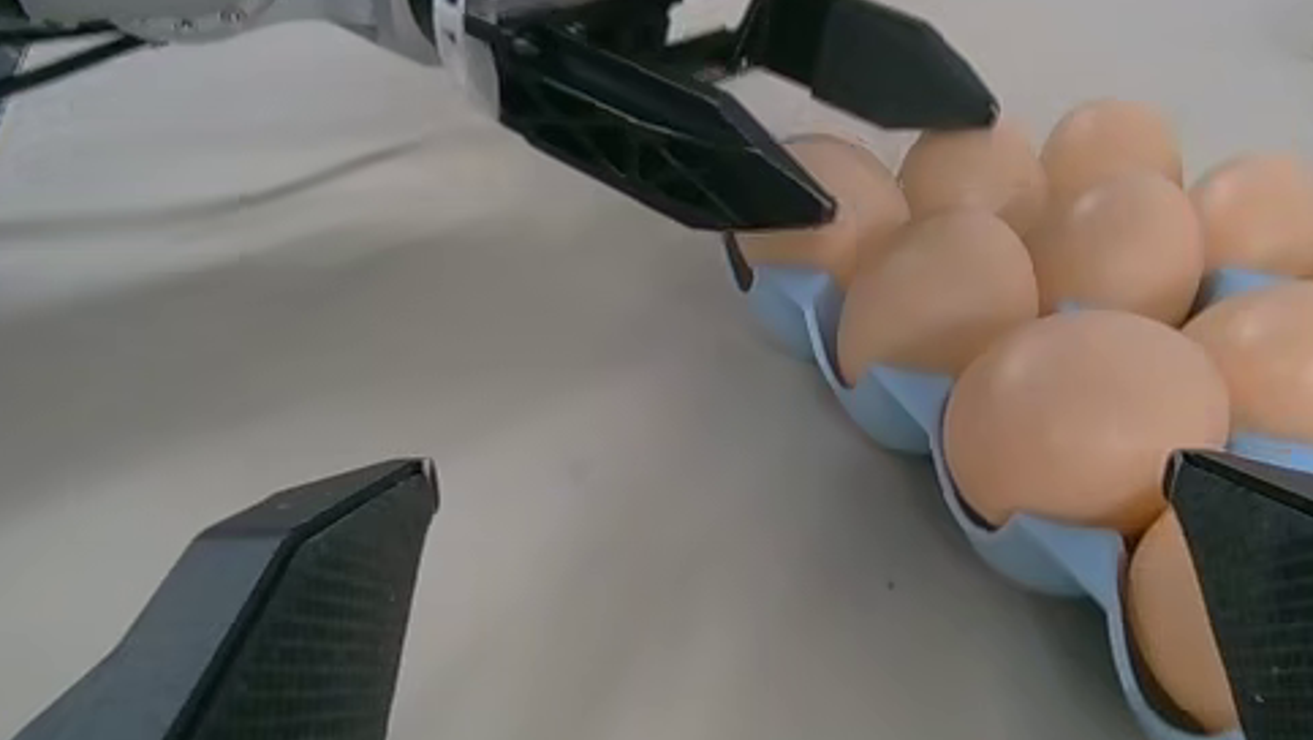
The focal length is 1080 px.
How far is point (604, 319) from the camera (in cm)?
27.7
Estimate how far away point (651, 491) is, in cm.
22.4
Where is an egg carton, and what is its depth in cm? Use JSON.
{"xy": [1069, 561], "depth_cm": 17.3}
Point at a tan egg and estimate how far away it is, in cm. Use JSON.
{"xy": [1069, 420], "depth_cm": 17.5}
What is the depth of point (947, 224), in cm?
22.2
